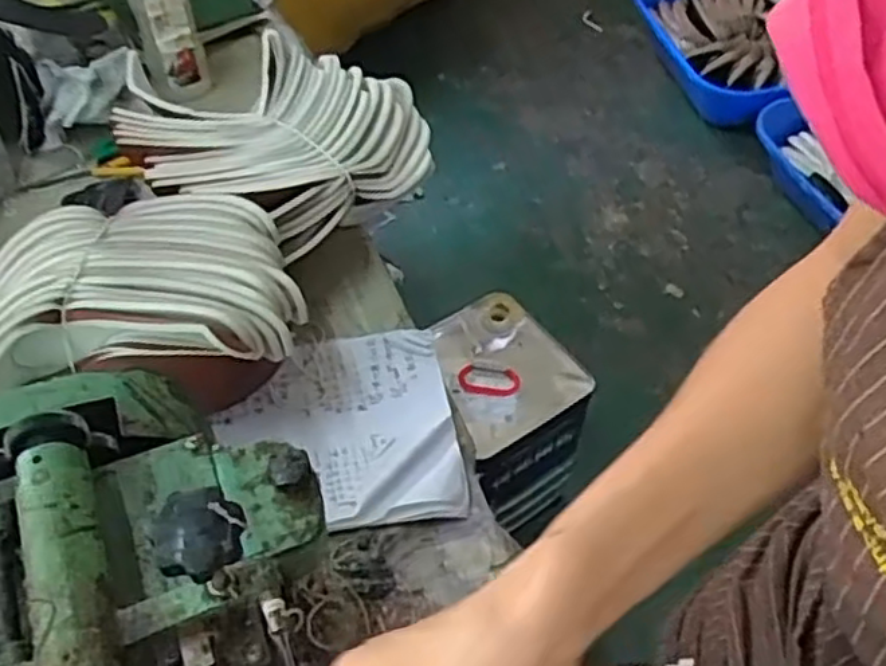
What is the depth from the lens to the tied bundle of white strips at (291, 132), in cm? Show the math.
Opposite edges: (127, 57), (428, 177)
Physical span across the view ≈ 34.0 cm
Apparent span = √((428 - 127)² + (177 - 57)²) = 324 px
Focal length ≈ 830 px
Depth = focal length × physical span / apparent span = 830 × 34.0 / 324 = 87.1 cm
